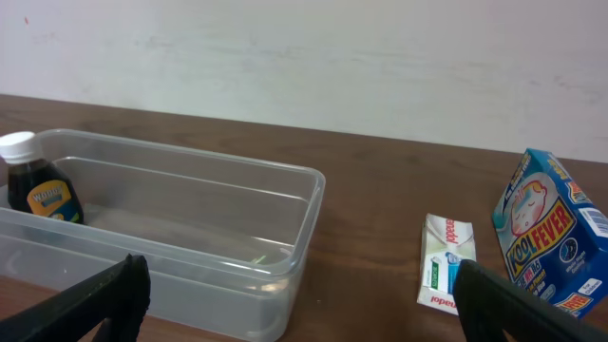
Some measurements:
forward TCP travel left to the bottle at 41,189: 19.0 centimeters
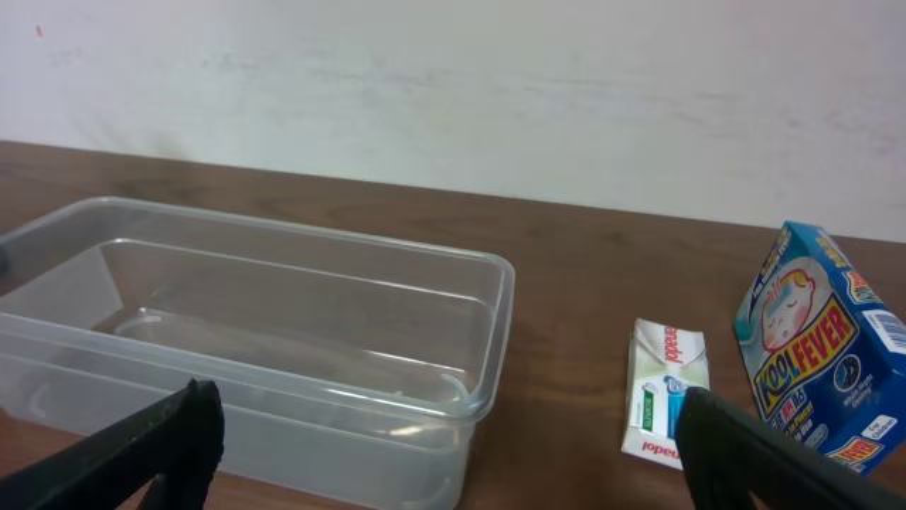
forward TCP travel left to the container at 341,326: 22.1 centimeters
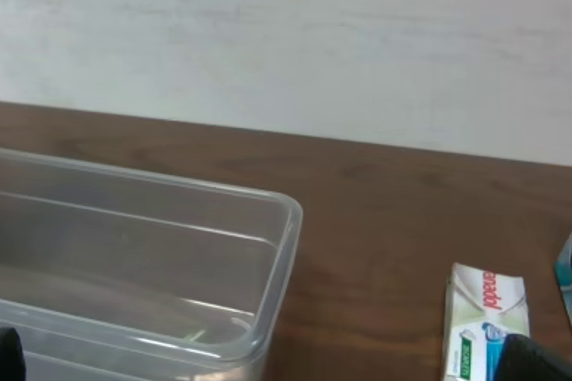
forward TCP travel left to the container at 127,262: 22.4 centimeters
